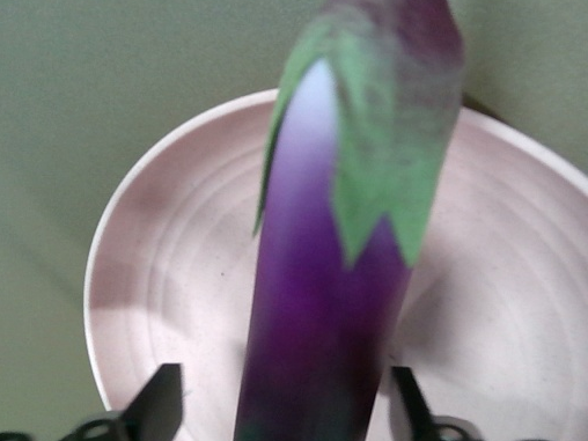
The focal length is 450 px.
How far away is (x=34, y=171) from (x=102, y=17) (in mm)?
78

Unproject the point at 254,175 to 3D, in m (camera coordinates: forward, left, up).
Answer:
(0.150, 0.013, 0.015)

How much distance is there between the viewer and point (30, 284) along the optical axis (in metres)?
0.228

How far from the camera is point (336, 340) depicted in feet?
0.326

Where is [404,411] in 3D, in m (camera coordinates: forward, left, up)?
(0.127, -0.032, -0.055)

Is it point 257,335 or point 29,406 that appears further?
point 29,406

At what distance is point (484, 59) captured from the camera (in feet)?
0.407

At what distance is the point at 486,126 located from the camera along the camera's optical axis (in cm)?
10.5

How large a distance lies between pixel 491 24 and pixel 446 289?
0.079 meters

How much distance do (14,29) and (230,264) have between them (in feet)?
0.425

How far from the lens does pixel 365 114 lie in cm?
8.2

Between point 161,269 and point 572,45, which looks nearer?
point 572,45

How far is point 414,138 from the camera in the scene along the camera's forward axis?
0.085 m

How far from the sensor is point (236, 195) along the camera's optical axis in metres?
0.155

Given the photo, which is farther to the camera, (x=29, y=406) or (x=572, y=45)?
(x=29, y=406)

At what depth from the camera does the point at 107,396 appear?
18.4 centimetres

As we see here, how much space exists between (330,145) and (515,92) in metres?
0.071

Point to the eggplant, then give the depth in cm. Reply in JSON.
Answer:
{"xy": [323, 340], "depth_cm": 10.0}
